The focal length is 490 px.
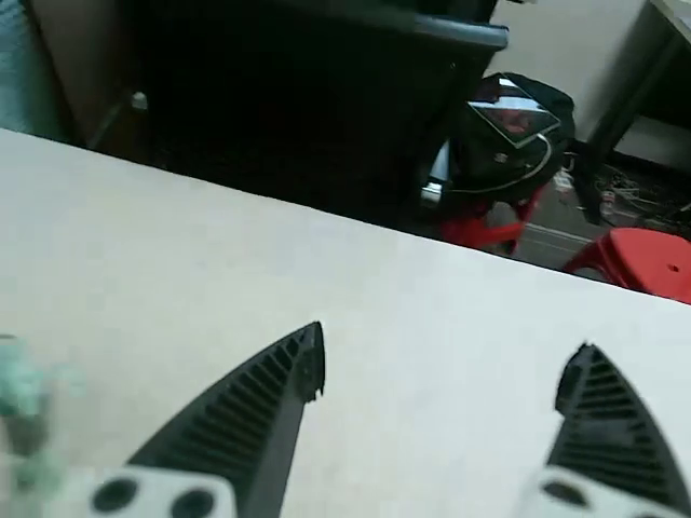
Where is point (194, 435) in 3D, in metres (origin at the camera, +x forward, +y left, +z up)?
(0.089, 0.030, -0.032)

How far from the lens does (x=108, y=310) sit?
0.397 metres

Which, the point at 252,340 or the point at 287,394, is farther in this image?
the point at 252,340

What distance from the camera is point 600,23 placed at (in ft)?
6.007

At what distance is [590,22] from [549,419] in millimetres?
1882

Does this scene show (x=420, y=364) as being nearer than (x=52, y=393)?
No

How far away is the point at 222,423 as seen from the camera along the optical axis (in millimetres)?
93

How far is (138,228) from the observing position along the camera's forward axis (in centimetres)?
46.0

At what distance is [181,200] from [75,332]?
17.3cm

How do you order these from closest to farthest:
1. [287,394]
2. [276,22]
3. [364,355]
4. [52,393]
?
[287,394]
[52,393]
[364,355]
[276,22]

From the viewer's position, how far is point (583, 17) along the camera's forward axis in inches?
71.80

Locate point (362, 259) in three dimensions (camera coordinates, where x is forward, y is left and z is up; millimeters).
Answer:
(506, -6, 0)

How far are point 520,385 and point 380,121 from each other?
15.92 inches

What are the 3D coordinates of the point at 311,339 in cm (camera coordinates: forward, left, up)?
(12.3, 1.1, -2.0)

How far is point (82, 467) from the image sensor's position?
0.318 m

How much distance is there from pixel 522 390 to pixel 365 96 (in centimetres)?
41.8

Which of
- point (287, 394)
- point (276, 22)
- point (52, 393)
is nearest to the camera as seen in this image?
point (287, 394)

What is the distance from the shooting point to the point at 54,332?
373 mm

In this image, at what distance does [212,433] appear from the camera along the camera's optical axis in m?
0.090

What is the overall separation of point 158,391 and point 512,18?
195.8 cm

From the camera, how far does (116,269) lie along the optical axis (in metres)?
0.424

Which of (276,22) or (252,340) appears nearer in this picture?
(252,340)

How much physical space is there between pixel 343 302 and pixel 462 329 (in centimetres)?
12.0
